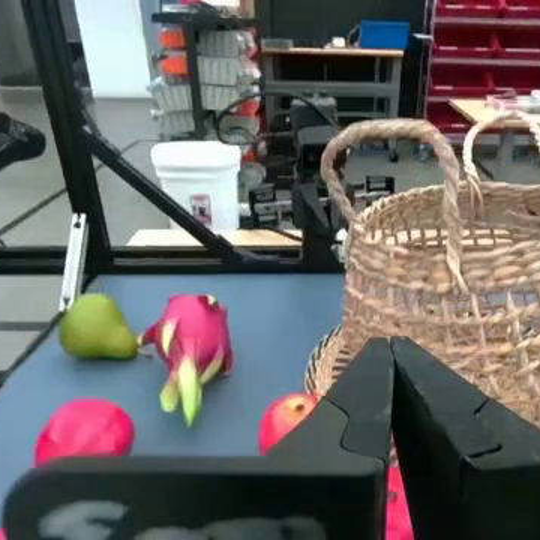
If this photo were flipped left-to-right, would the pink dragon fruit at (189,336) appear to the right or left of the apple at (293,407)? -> Right
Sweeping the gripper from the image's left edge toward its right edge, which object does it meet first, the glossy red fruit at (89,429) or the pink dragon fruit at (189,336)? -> The glossy red fruit
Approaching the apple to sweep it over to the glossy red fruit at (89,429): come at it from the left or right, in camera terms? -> Right
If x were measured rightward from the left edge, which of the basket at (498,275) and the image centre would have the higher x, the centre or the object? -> The object
